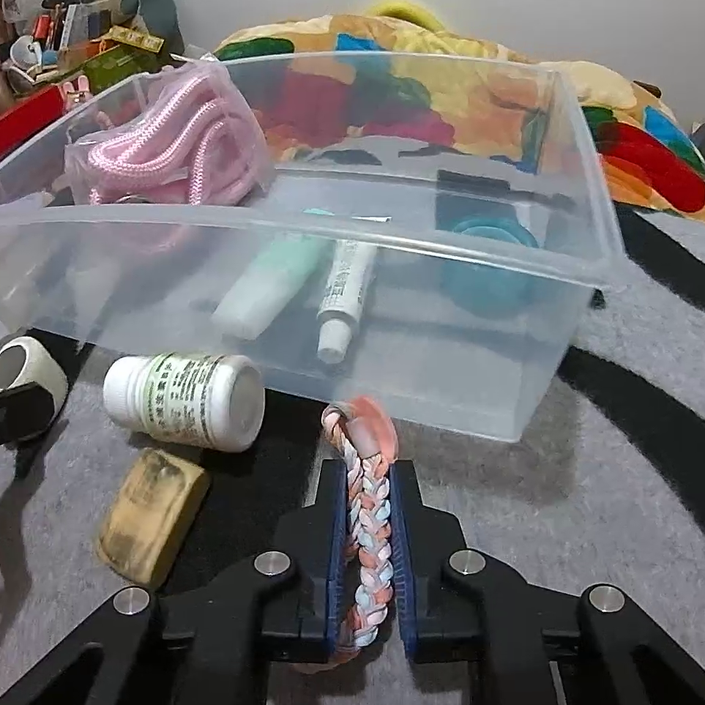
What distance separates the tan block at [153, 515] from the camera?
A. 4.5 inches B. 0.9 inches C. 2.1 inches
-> A.
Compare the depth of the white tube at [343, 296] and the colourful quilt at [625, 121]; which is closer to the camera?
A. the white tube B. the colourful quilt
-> A.
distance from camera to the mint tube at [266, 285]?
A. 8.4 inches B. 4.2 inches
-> B.
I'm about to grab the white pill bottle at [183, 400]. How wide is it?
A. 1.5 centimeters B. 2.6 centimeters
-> B.
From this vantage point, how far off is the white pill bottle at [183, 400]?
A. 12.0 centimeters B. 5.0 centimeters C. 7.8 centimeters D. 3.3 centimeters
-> A.
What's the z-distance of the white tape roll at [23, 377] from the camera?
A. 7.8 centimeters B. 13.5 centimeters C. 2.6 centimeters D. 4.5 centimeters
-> B.
